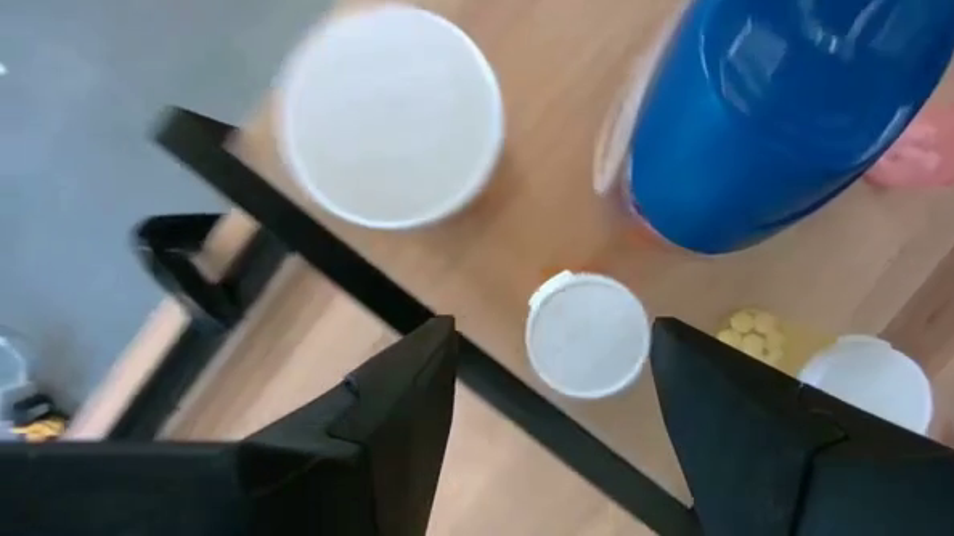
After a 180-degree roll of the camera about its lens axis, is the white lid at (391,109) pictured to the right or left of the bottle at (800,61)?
right

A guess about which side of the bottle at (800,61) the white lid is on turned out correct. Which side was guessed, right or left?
left

